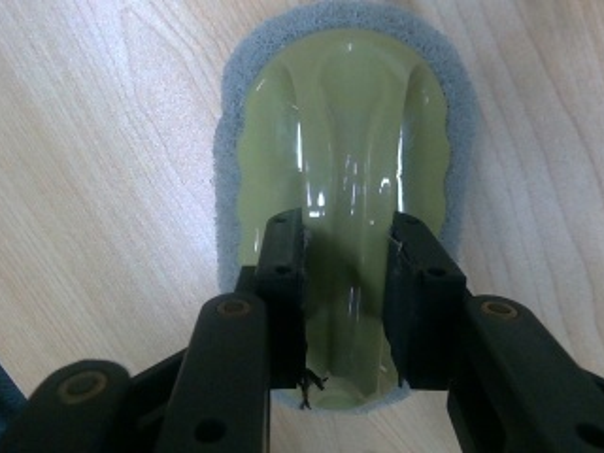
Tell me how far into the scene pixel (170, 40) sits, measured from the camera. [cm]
14.2 cm

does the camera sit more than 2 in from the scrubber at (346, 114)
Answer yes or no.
yes

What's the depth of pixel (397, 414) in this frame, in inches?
7.1 in

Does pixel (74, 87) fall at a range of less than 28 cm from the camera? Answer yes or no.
yes

